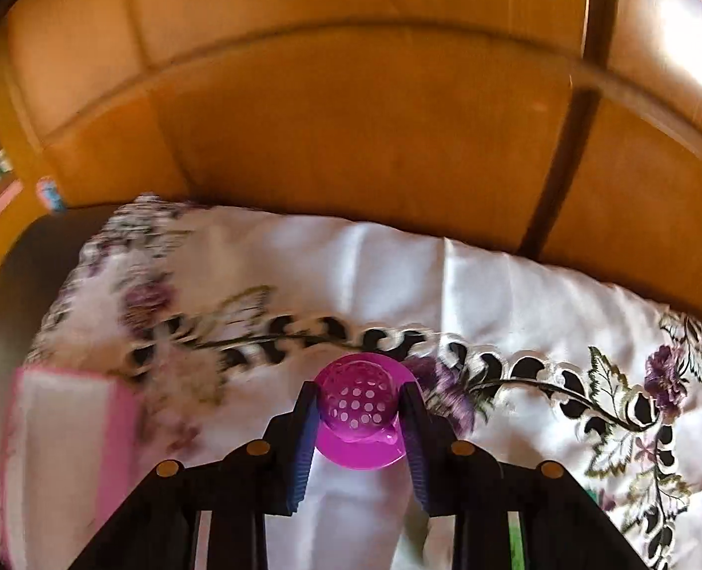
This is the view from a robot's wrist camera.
How far into the scene is the spot at (455, 163), counting from the camera? Answer in a sentence.

The spot at (455, 163) sits 23.0 cm from the camera.

Depth to the spot at (214, 216), please. Answer in a sentence.

Looking through the camera, the spot at (214, 216) is about 28.3 cm away.

Between the spot at (214, 216) and the spot at (430, 423), how far is it? Answer in a sentence.

The segment joining the spot at (430, 423) and the spot at (214, 216) has a length of 27.9 cm.

Report the depth value at the spot at (264, 245). Answer in a sentence.

The depth of the spot at (264, 245) is 24.5 cm.

